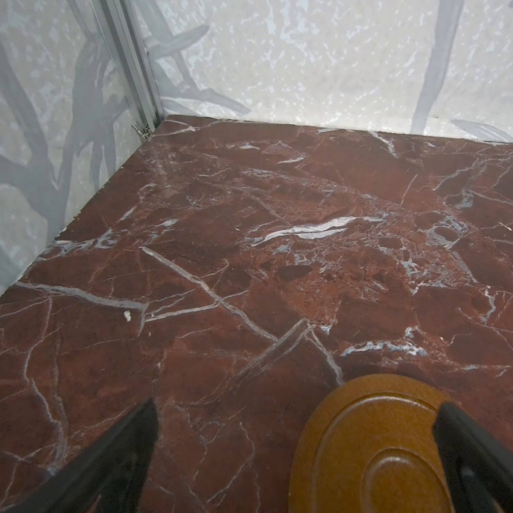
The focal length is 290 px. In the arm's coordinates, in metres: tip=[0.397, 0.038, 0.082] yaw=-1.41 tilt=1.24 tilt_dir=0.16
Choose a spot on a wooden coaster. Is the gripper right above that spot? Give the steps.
Wooden coaster: at (366, 464)
Going straight down, the gripper lands at: (293, 467)
Gap right in the image ≈ 0.037 m
Gap up in the image ≈ 0.001 m
Image right, in the arm's axes = (cos(yaw), sin(yaw)) = (cos(-1.41), sin(-1.41)) = (0.160, -0.987)
Image up, in the arm's axes = (-sin(yaw), cos(yaw)) = (0.987, 0.160)
Move = gap right × image right + gap up × image up = 0.037 × (0.160, -0.987) + 0.001 × (0.987, 0.160) = (0.007, -0.036) m
New position = tip + move = (0.397, 0.038) + (0.007, -0.036) = (0.404, 0.002) m
Distance to move = √(0.007² + (-0.036)²) = 0.037 m
Lined up (within 0.02 m)? 0.037 ≥ 0.02, so no
